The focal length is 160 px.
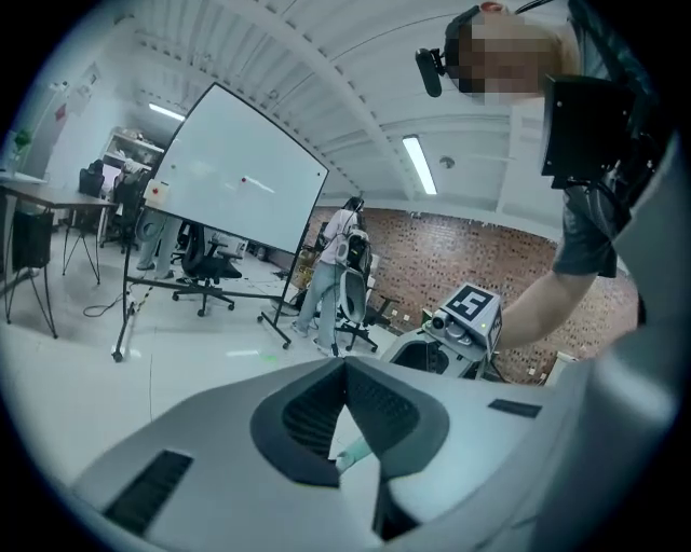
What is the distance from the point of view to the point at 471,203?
3.359 m

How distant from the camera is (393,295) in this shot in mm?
4037

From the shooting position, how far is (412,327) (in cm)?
360.4

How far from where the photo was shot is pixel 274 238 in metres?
1.585

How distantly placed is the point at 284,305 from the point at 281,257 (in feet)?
15.479

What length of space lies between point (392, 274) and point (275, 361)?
3.385m

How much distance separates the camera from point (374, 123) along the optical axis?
229.3cm

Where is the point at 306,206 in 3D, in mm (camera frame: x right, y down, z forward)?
(-485, -743, 1759)

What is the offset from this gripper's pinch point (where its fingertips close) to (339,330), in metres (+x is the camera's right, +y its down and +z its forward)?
(-0.166, 0.982, 2.638)

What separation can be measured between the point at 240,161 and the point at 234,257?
1096 mm

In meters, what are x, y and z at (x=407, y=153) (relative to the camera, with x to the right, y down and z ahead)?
(1.251, -2.508, 2.918)

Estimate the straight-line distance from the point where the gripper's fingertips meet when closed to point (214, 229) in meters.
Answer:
1.554

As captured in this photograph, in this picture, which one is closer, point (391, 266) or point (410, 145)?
point (410, 145)

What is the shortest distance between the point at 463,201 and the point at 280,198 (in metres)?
4.236

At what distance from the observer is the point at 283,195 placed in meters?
1.499

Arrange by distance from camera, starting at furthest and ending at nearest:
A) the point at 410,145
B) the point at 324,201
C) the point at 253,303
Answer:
the point at 324,201 → the point at 253,303 → the point at 410,145

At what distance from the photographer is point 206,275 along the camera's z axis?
1574 millimetres

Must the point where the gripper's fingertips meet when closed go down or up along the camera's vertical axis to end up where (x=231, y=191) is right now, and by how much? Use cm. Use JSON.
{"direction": "up", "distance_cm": 72.4}

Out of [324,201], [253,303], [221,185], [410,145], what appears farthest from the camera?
[324,201]

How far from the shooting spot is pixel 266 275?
4.646 meters

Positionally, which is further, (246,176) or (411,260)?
(411,260)

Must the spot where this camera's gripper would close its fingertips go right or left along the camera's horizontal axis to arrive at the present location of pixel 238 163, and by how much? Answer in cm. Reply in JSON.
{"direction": "left", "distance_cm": 93.4}

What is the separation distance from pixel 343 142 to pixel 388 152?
1.157 m

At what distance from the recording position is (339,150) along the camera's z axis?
3561 mm

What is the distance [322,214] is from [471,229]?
5021 millimetres

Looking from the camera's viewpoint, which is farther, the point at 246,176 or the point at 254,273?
the point at 254,273

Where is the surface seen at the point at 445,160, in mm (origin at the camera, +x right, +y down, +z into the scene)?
(1570, -1813, 2121)
